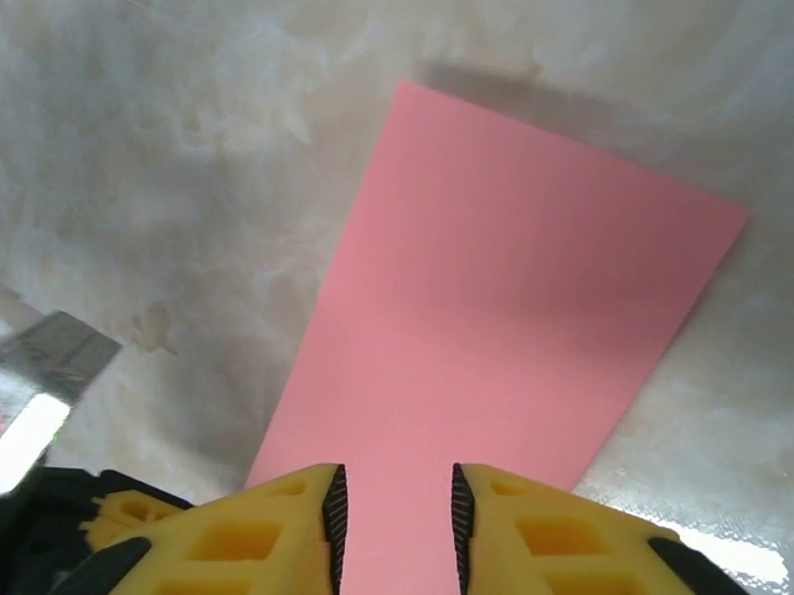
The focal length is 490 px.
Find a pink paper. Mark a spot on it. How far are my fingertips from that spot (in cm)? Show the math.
Where the fingertips would meet: pixel (400, 487), depth: about 9.3 cm
Pink paper: pixel (516, 273), depth: about 13.9 cm
Forward = object depth - fingertip depth = 13.9 - 9.3 = 4.6 cm
Right of the fingertips: about 3.3 cm
Down from the fingertips: about -4.4 cm
Straight-line distance = sqrt(forward^2 + right^2 + down^2) = sqrt(4.6^2 + 3.3^2 + (-4.4)^2) = 7.2 cm
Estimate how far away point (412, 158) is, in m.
0.155
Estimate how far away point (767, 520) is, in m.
0.111
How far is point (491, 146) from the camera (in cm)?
14.0
